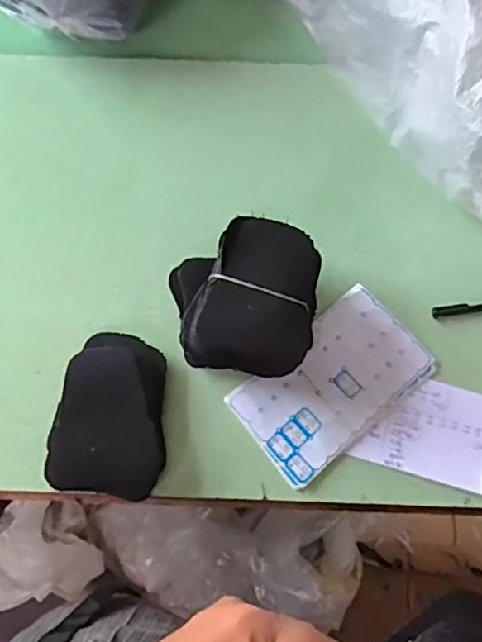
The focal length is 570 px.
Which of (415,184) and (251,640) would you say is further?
(415,184)

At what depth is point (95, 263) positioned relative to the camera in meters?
0.656

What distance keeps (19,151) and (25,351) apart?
0.777ft

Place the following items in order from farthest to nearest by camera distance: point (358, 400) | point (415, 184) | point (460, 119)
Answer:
point (415, 184) > point (358, 400) > point (460, 119)

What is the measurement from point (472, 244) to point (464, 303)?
0.259 feet

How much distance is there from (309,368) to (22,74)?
19.36 inches

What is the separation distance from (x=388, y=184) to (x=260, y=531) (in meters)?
0.488

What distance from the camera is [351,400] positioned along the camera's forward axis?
2.034 ft

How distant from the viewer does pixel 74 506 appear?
780mm

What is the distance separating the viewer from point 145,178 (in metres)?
0.661

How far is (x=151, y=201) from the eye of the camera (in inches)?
25.83

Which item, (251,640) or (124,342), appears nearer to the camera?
(251,640)

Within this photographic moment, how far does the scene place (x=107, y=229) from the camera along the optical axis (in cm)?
65.9

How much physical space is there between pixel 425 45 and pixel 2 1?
0.461 metres

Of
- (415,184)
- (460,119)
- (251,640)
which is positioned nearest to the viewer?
(251,640)

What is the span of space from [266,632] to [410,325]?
1.436 feet

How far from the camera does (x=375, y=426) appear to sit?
0.616 meters

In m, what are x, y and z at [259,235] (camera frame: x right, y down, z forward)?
(0.018, -0.085, 0.564)

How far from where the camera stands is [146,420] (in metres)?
0.587

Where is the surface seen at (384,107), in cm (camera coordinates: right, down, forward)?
(16.4, -24.4, 64.8)

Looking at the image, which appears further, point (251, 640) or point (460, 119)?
point (460, 119)

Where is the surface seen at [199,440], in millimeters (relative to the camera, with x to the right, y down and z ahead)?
(-44, 128, 618)

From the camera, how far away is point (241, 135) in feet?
2.153
